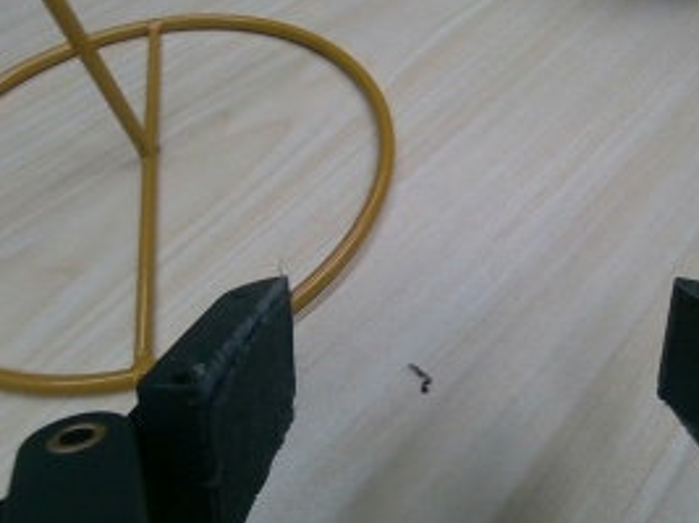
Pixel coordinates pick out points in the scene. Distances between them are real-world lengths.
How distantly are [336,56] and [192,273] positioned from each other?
0.328 feet

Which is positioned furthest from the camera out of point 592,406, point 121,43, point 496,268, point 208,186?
point 121,43

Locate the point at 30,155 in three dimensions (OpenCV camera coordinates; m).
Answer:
(-0.107, -0.036, 0.210)

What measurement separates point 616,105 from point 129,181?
0.17 meters

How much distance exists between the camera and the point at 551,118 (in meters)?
0.19

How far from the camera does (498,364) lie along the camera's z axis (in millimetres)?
142

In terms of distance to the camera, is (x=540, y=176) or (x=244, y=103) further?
(x=244, y=103)

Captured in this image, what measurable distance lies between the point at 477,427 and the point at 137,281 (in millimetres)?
105

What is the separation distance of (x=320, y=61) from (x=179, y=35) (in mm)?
62

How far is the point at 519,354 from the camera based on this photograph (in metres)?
0.14

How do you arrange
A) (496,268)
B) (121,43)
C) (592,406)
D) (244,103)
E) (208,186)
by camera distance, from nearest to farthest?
(592,406) < (496,268) < (208,186) < (244,103) < (121,43)

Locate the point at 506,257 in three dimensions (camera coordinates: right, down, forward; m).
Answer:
(0.045, -0.001, 0.160)

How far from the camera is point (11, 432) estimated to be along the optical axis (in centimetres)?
15.1

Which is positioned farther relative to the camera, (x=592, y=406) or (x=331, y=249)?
(x=331, y=249)

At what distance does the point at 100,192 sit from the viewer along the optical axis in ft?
0.64

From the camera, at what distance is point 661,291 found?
0.480 ft

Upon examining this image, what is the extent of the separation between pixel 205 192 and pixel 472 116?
9.2 cm

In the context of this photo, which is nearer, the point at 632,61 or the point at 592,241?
the point at 592,241

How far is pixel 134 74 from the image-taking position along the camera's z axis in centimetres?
22.9

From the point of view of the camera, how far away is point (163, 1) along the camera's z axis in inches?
10.11

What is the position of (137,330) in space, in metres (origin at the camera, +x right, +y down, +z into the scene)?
(-0.056, 0.019, 0.162)

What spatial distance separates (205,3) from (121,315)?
0.490 feet

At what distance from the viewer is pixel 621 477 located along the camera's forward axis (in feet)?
0.40
